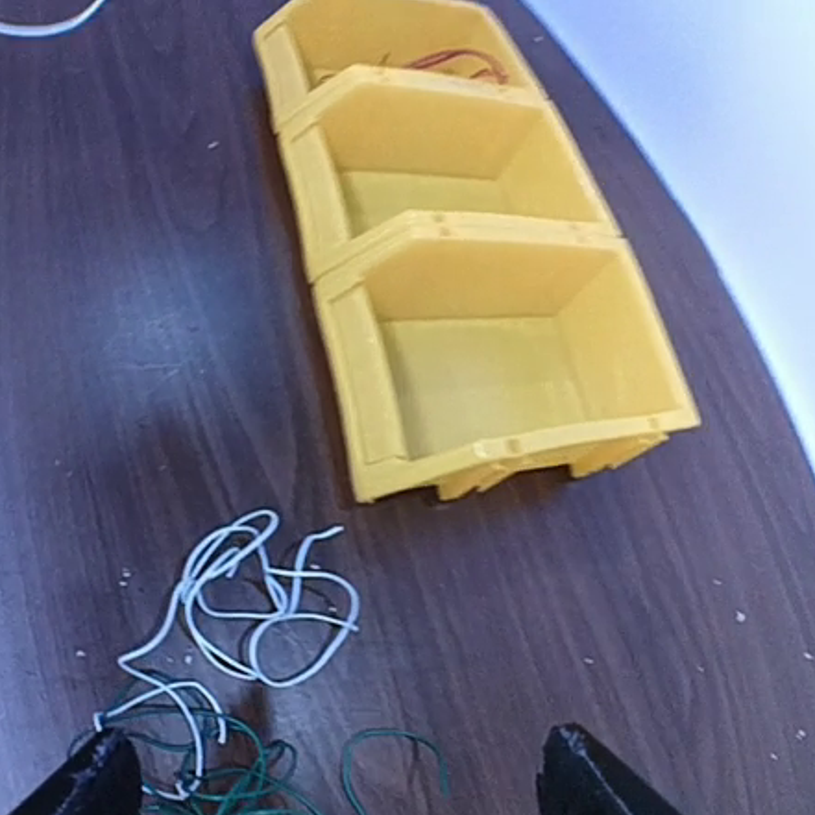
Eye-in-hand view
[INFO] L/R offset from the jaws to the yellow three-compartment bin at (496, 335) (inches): 4 to the right
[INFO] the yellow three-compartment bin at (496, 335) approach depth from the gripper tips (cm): 31
